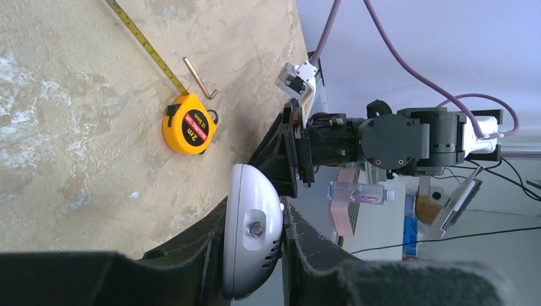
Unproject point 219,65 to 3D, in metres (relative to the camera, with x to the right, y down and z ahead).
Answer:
(-0.074, -0.118, 0.361)

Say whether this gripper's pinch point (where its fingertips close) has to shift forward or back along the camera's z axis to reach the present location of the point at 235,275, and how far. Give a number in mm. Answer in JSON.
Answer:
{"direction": "back", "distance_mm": 47}

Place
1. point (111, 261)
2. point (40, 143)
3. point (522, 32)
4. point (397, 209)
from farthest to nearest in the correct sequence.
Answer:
1. point (397, 209)
2. point (522, 32)
3. point (40, 143)
4. point (111, 261)

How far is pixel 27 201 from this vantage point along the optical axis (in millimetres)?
183

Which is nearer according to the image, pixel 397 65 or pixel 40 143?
pixel 40 143

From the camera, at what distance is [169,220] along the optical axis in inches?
11.55

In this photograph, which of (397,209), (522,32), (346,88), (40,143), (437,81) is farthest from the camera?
(397,209)

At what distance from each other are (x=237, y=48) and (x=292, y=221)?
1.121 feet

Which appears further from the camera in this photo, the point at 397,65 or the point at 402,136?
the point at 397,65

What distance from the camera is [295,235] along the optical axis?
10.0 centimetres

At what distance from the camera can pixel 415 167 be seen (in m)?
0.337

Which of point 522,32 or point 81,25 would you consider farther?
point 522,32

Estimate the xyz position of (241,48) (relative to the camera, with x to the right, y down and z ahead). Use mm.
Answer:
(-50, -159, 408)

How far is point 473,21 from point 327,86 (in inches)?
13.49

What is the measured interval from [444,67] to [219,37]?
0.519 metres

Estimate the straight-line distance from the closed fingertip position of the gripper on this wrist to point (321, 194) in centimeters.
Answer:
64.1

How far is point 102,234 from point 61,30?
0.532ft

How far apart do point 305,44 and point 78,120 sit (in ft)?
1.762

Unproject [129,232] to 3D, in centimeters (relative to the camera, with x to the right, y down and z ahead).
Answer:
(-13.4, 7.1, 25.1)

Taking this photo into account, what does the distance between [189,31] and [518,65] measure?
651 millimetres

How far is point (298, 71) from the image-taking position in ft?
1.040

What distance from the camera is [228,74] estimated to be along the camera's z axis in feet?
1.249

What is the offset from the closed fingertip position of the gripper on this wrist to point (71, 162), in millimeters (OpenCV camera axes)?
(-147, -18, 58)

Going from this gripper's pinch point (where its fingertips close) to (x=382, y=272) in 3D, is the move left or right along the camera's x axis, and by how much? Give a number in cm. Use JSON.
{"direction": "right", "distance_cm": 2.4}

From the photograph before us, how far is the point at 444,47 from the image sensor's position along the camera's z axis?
581 mm

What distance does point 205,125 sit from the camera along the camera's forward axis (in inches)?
12.17

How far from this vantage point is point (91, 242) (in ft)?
0.725
